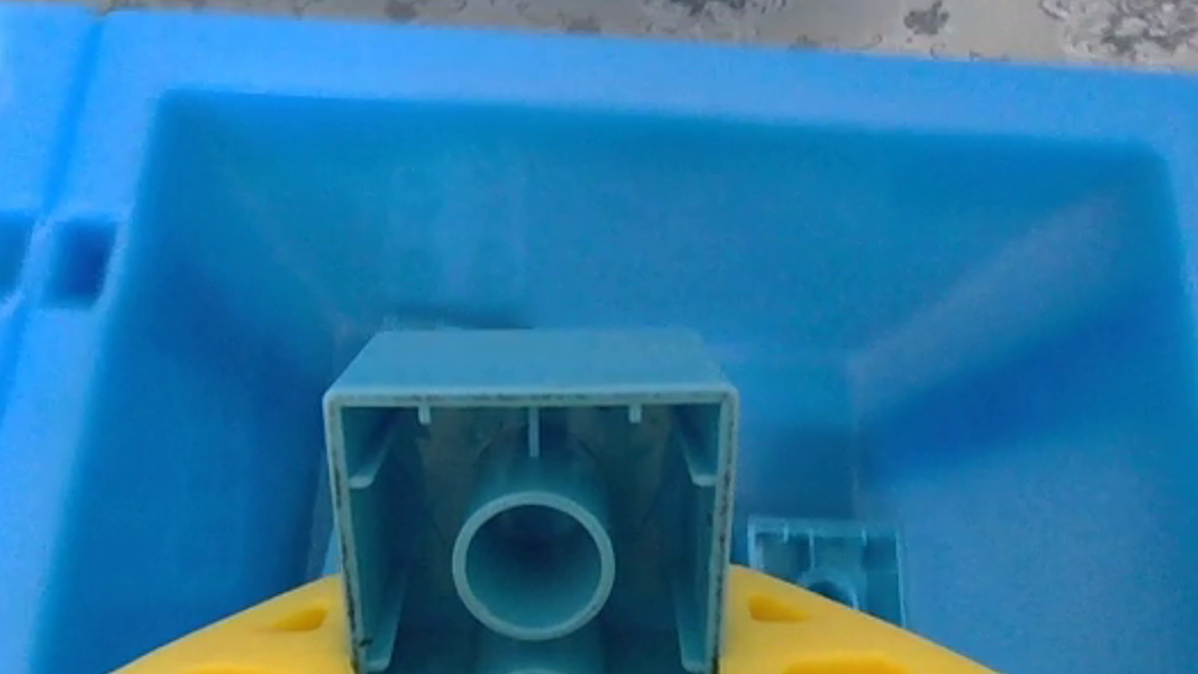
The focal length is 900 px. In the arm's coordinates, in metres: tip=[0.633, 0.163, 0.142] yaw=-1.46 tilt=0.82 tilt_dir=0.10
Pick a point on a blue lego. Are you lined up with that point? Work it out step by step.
Blue lego: at (533, 480)
Spot straight below the gripper: (534, 619)
Offset right in the picture ≈ 0.000 m
Offset up in the picture ≈ 0.009 m
Picture right, in the arm's axes = (cos(yaw), sin(yaw)) = (cos(-1.46), sin(-1.46)) = (0.111, -0.994)
Picture up, in the arm's axes = (-sin(yaw), cos(yaw)) = (0.994, 0.111)
Move = offset right × picture right + offset up × picture up = 0.000 × (0.111, -0.994) + 0.009 × (0.994, 0.111) = (0.009, 0.001) m
New position = tip + move = (0.633, 0.163) + (0.009, 0.001) = (0.642, 0.164) m
Distance to move = √(0.009² + 0.001²) = 0.009 m
Lined up (within 0.02 m)? 0.009 < 0.02, so yes
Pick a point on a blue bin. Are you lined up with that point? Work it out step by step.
Blue bin: at (965, 279)
Spot straight below the gripper: (534, 619)
Offset right in the picture ≈ 0.077 m
Offset up in the picture ≈ 0.055 m
Picture right, in the arm's axes = (cos(yaw), sin(yaw)) = (cos(-1.46), sin(-1.46)) = (0.111, -0.994)
Picture up, in the arm's axes = (-sin(yaw), cos(yaw)) = (0.994, 0.111)
Move = offset right × picture right + offset up × picture up = 0.077 × (0.111, -0.994) + 0.055 × (0.994, 0.111) = (0.063, -0.070) m
New position = tip + move = (0.633, 0.163) + (0.063, -0.070) = (0.696, 0.093) m
Distance to move = √(0.063² + (-0.070)²) = 0.094 m
Lined up (within 0.02 m)? 0.094 ≥ 0.02, so no
